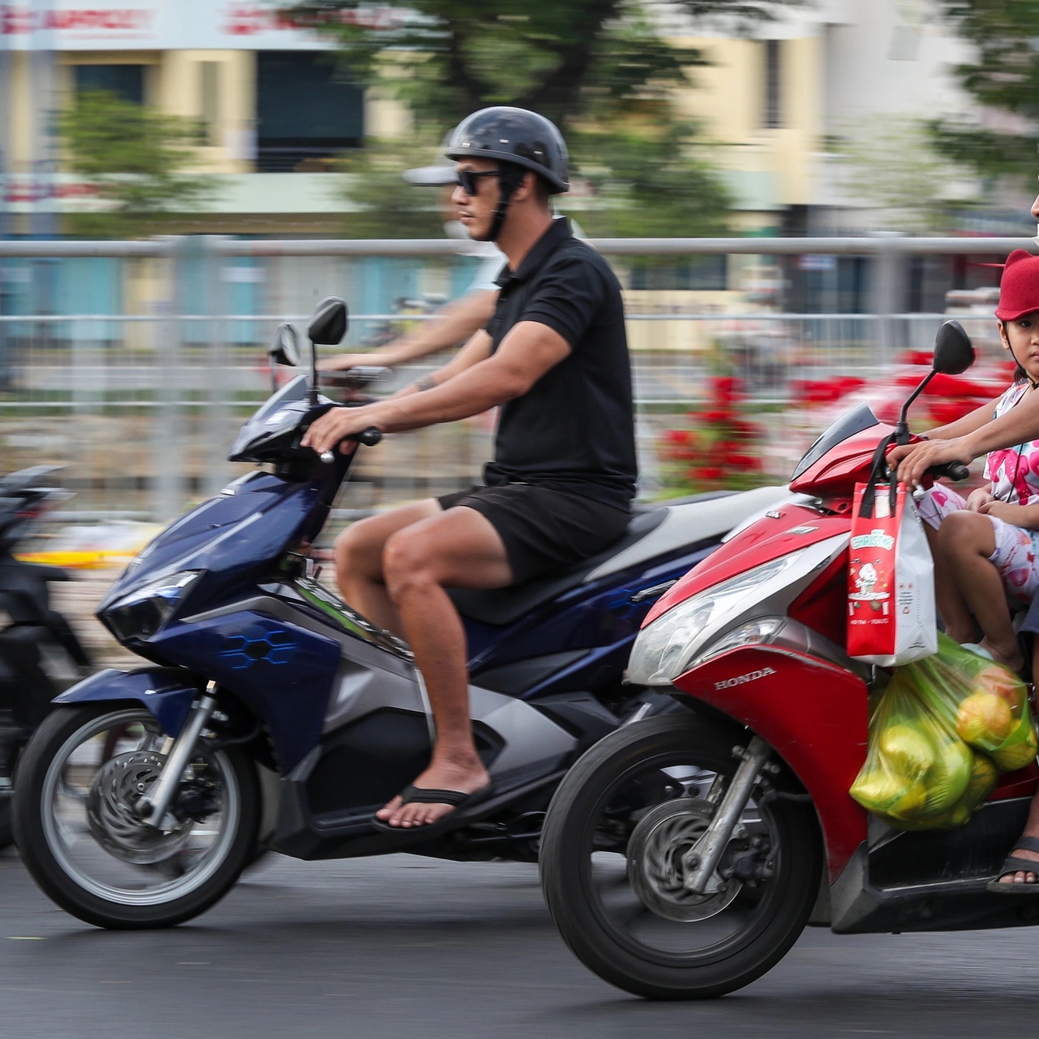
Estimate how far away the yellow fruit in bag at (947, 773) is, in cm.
762.9
